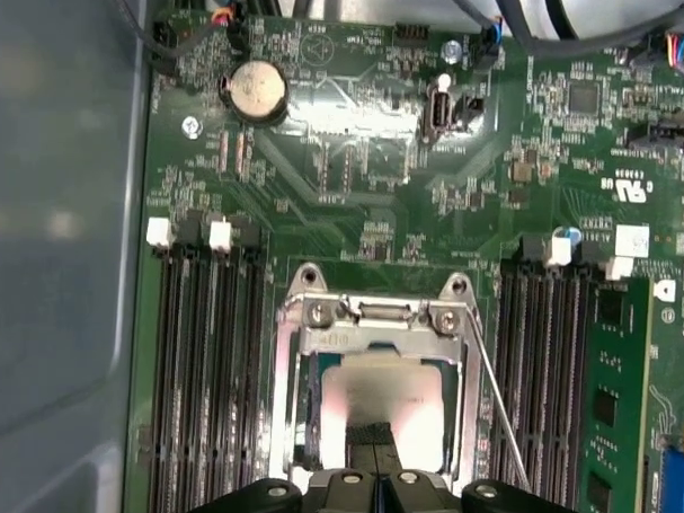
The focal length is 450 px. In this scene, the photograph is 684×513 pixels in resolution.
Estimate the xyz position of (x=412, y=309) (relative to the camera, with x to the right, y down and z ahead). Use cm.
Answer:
(2.5, 1.9, 16.0)

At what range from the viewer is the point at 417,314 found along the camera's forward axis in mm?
160

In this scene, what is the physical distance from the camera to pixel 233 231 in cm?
15.4

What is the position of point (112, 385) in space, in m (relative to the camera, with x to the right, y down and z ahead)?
(-0.079, 0.044, 0.152)

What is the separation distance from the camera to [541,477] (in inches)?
6.38

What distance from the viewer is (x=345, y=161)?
16.7cm

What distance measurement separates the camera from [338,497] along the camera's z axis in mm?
97

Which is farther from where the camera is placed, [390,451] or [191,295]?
[191,295]

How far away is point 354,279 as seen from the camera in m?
0.166

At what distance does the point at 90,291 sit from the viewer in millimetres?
137

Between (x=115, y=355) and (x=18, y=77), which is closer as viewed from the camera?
(x=18, y=77)

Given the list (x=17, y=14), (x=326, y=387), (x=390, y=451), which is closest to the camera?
(x=17, y=14)

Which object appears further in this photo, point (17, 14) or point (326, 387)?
point (326, 387)

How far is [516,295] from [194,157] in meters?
0.129

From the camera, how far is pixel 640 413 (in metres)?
0.135

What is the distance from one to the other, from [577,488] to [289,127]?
17.0 centimetres

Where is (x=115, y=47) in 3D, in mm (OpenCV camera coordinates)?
(-73, -67, 143)

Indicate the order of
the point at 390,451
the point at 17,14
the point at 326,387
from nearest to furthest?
the point at 17,14
the point at 390,451
the point at 326,387

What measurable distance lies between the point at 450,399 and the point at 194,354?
0.310ft

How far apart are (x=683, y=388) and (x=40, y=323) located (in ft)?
0.715

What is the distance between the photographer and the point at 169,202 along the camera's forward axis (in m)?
0.164

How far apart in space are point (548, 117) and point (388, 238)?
0.077m

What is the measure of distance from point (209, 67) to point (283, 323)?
98 millimetres
